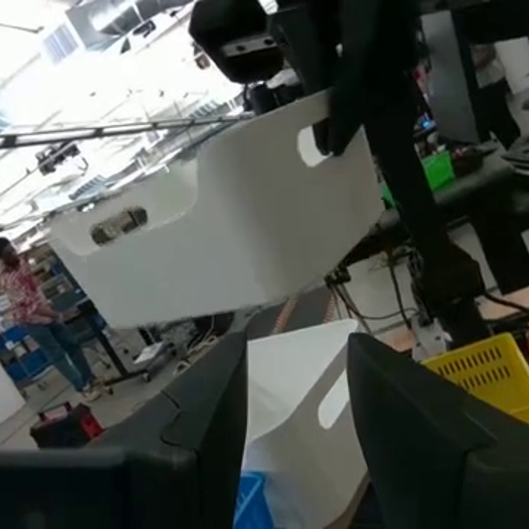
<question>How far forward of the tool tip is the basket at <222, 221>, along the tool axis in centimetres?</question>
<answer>11.0 centimeters.</answer>
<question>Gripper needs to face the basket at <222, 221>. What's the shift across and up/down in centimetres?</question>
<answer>Left 2.5 centimeters / up 0.3 centimeters.</answer>
